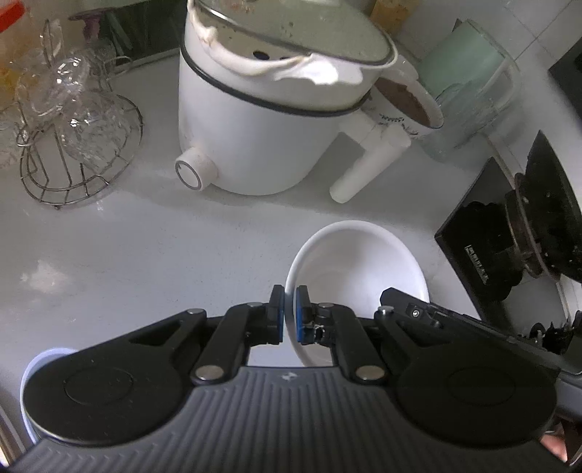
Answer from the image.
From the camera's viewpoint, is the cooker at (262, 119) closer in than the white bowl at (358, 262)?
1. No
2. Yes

2

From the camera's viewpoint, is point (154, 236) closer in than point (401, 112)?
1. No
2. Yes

2

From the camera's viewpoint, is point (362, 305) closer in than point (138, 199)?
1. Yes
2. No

1

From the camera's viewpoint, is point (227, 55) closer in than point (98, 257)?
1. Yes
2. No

1

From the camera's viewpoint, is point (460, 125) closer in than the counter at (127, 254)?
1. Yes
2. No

2

